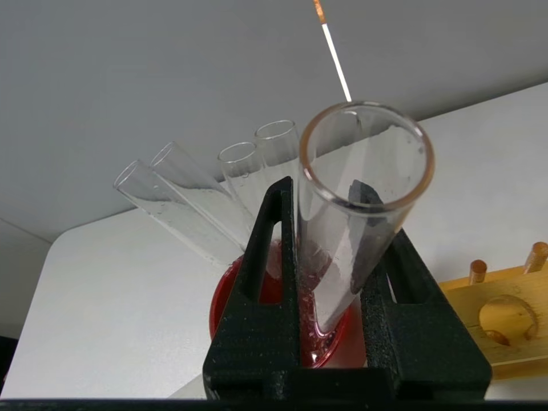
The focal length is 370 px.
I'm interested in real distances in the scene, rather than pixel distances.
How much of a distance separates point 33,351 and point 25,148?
0.676 ft

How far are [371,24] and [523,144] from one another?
0.153 m

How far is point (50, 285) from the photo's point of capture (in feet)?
1.398

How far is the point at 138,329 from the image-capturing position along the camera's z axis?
344 millimetres

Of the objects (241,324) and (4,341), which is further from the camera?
(4,341)

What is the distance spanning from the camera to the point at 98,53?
0.894ft

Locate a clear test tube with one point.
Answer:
(327, 246)

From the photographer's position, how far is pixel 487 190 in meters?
0.275

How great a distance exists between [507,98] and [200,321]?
32.8 centimetres

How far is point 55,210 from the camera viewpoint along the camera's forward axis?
0.433 m

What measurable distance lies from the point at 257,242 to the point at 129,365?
289mm

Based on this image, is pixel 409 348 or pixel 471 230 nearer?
pixel 409 348

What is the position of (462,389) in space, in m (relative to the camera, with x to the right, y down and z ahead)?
(0.034, 0.033, 0.065)

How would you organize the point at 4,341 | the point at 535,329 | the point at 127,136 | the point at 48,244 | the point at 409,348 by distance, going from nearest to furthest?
the point at 409,348
the point at 535,329
the point at 127,136
the point at 48,244
the point at 4,341

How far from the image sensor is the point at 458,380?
6.4 cm

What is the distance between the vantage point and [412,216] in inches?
11.41

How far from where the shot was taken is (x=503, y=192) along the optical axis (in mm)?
269

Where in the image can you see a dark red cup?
(225,297)

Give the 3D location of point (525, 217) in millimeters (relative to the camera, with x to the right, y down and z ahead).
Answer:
(180, 9, 254)
